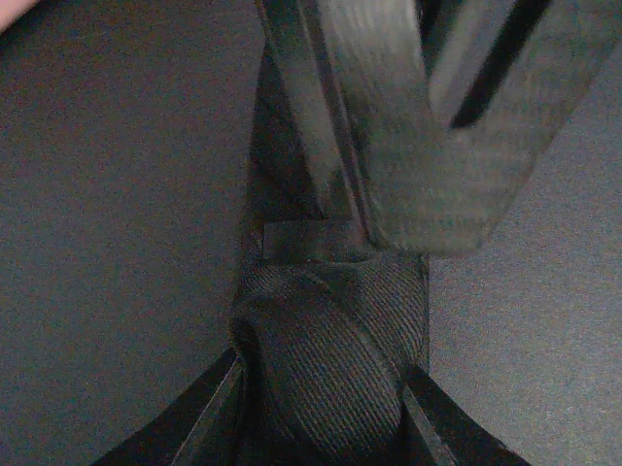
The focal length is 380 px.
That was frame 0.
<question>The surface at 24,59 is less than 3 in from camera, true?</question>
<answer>no</answer>
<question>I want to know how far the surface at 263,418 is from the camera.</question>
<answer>2.7 in</answer>
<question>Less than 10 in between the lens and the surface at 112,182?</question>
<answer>yes</answer>
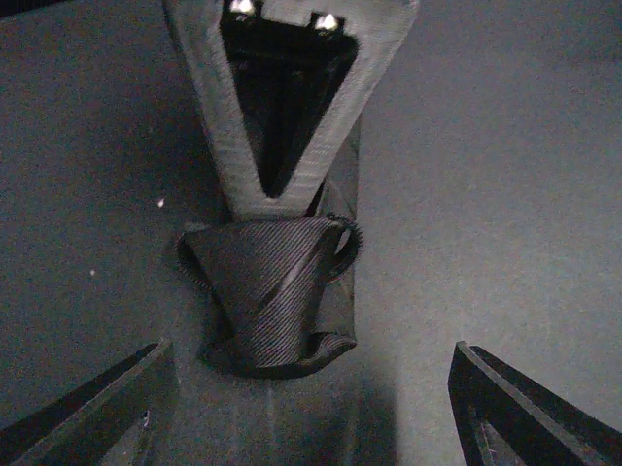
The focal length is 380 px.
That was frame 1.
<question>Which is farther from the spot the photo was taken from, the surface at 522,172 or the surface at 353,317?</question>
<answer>the surface at 522,172</answer>
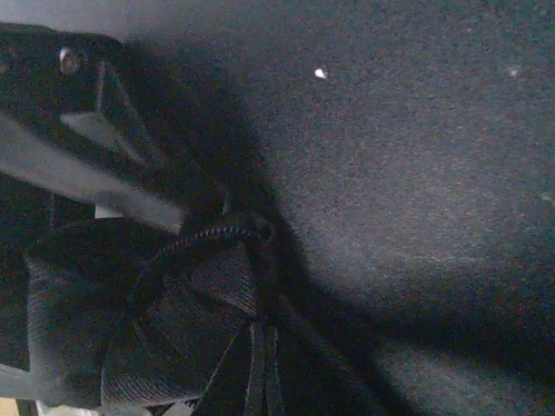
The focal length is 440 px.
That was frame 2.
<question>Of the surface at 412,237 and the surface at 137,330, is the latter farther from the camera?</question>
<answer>yes</answer>
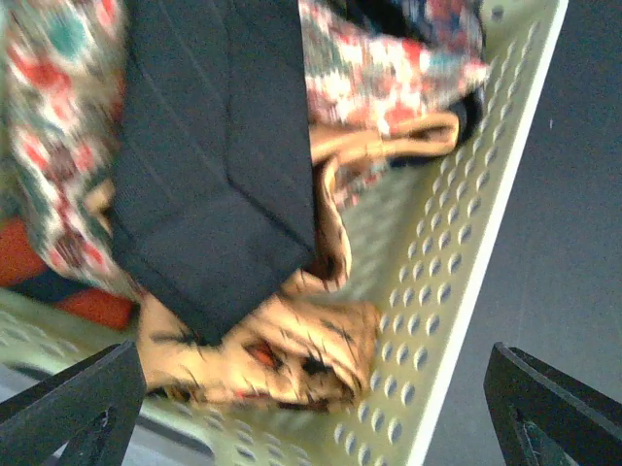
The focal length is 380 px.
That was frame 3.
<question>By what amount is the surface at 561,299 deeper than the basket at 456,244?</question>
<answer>3.1 in</answer>
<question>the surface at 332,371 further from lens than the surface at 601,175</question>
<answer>no</answer>
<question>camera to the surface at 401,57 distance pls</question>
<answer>7.0 in</answer>
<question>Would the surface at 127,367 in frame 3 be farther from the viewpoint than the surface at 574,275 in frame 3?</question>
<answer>no</answer>
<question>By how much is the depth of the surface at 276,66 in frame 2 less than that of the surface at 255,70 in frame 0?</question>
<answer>2.9 in</answer>
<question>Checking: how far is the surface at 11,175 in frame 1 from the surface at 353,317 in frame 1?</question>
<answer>5.1 in</answer>
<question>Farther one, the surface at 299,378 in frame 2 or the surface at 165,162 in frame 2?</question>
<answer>the surface at 165,162 in frame 2</answer>
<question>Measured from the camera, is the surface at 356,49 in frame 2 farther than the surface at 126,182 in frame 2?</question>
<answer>no</answer>
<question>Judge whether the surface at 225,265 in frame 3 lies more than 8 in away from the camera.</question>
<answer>no</answer>
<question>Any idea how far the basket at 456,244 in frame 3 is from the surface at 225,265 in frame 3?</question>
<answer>4.2 in</answer>
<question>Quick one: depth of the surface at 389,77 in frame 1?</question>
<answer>6.8 in</answer>
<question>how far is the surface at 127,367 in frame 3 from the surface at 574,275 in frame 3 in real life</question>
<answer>11.4 in</answer>
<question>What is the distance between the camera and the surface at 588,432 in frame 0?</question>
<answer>3.5 in</answer>
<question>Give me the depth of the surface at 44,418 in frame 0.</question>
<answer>4.2 in</answer>
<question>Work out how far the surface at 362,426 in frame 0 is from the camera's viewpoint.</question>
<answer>2.5 in</answer>
